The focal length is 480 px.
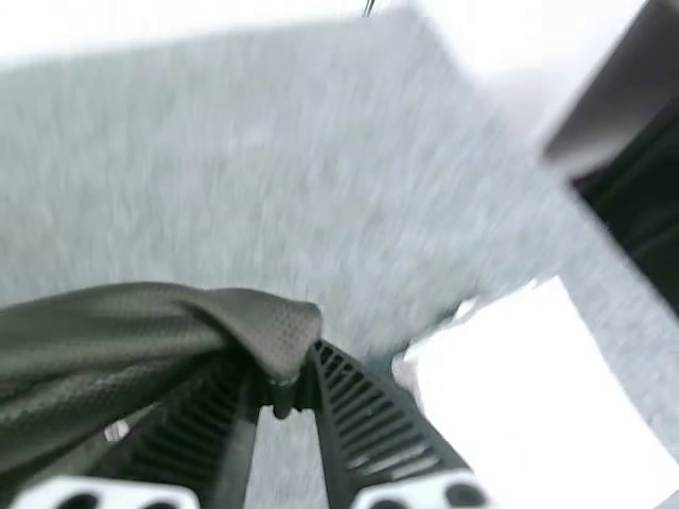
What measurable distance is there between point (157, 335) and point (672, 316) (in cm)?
44.4

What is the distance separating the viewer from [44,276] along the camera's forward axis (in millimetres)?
319

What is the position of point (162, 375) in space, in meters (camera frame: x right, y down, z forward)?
(-0.041, 0.030, 0.116)

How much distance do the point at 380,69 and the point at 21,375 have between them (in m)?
0.448

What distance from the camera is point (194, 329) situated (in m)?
0.113

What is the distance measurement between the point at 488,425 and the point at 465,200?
0.194 m

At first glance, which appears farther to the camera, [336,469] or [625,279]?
[625,279]

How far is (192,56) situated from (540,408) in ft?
1.334

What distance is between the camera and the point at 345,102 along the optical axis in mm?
452

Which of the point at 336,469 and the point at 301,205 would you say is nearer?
the point at 336,469

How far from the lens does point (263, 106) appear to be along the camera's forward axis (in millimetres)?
430

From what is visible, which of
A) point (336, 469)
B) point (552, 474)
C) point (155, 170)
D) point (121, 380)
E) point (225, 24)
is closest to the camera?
point (336, 469)

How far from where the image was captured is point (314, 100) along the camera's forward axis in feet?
1.464

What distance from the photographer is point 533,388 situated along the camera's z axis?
0.327 metres

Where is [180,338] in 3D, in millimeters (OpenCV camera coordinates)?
(-35, 21, 111)

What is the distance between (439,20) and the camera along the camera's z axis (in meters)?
0.563

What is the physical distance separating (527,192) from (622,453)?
0.226m

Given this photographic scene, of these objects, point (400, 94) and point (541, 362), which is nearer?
point (541, 362)

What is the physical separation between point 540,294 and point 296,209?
0.644 ft

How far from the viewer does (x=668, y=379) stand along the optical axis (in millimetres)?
378

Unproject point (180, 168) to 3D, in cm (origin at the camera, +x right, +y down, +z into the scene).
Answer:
(-12.0, -6.4, 38.1)

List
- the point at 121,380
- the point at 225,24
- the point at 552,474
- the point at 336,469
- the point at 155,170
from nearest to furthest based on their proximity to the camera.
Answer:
the point at 336,469, the point at 121,380, the point at 552,474, the point at 155,170, the point at 225,24

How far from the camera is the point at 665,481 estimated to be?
12.51 inches
